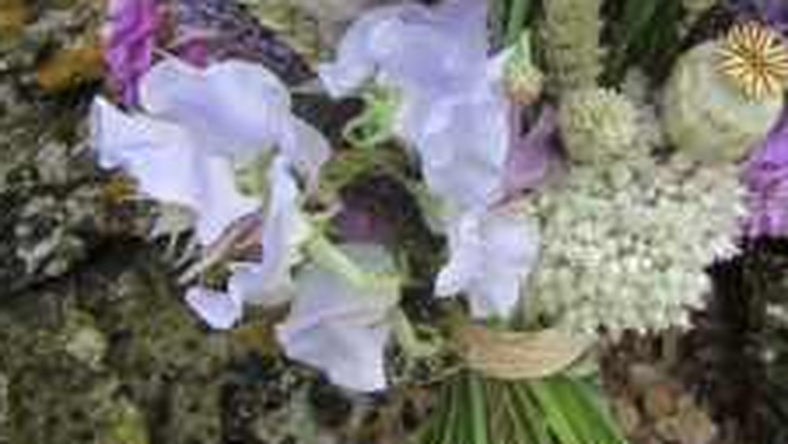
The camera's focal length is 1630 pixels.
Input: Taking the raffia tie at (513, 347) as the closer one, how much farther is the point at (786, 358)? Measure in metres.
Output: 0.119 m.
Input: Taking the white star flower cluster at (632, 239) as the closer one, how much farther is the point at (372, 438)? Measure in metres.
Output: 0.209 m.
Input: How far off is the point at (660, 291) from whoever took this picture? Measure in metres.
Output: 0.403 m.
Input: Next, the distance between the raffia tie at (513, 347) and the white star flower cluster at (632, 239). Measure in metres.
Output: 0.076 m.
Input: Is the point at (274, 145) nearer than 0.8 m to the camera or not?
Output: Yes.
Input: what's the real distance the point at (660, 291) to the point at (786, 358)
Measure in metres.
Output: 0.194 m.
Input: What is the direct line distance between the point at (372, 438) and the point at (274, 145)? Measure in metres.
Output: 0.265 m.
